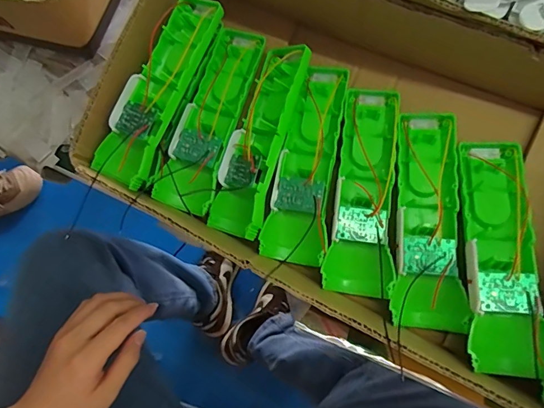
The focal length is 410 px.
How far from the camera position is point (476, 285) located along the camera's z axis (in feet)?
0.95

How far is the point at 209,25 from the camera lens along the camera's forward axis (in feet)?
1.03

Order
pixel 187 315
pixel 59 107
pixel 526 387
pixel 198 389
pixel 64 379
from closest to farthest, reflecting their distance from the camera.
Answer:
pixel 526 387, pixel 64 379, pixel 59 107, pixel 187 315, pixel 198 389

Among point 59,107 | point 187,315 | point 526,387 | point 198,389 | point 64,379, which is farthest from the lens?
point 198,389

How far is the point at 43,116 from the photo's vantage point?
1.245ft

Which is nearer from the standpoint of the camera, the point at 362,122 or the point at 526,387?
the point at 526,387

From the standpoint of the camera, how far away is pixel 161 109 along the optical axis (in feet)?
1.02

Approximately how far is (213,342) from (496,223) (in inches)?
32.45

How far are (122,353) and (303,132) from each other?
0.835 feet

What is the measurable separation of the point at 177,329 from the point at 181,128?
81.7 centimetres

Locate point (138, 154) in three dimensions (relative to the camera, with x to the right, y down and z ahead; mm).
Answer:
(-103, -38, 308)

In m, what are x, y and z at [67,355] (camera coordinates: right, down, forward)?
(-0.172, 0.126, 0.335)

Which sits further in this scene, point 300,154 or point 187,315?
point 187,315

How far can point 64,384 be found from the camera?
328mm

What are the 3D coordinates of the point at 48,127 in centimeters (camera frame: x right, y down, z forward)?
(-21.4, -7.3, 37.3)

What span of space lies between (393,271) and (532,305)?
85 millimetres

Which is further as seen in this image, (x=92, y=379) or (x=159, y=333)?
(x=159, y=333)

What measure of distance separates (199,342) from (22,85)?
77.9 cm

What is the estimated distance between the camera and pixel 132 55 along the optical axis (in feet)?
1.05

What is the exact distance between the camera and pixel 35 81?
1.260ft

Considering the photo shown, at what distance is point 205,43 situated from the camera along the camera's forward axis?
316mm

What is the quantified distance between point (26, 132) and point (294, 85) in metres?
0.26

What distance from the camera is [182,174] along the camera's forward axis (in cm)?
31.6
